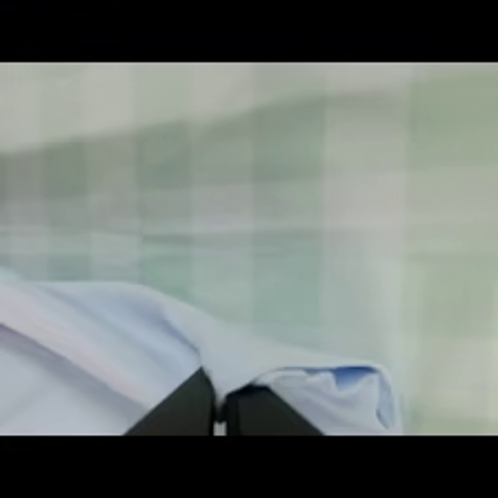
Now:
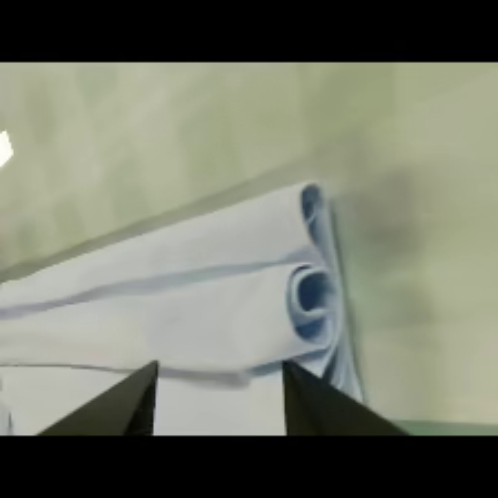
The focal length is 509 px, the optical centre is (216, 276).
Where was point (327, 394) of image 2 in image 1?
on the gripper
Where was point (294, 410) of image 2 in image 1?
on the gripper
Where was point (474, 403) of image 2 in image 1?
out of view
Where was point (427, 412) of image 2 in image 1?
out of view
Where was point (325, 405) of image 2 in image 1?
on the gripper
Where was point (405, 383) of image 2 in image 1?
out of view
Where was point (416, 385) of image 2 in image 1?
out of view
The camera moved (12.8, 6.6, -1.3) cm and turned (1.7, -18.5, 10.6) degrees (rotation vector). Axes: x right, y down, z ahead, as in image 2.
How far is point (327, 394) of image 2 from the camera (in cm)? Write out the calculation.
Match in image 1: it moves with the camera, so can't triangulate
Depth by eye ≈ 15.9 cm
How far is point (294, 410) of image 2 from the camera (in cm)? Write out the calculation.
Match in image 1: it moves with the camera, so can't triangulate
Depth by eye ≈ 17.7 cm
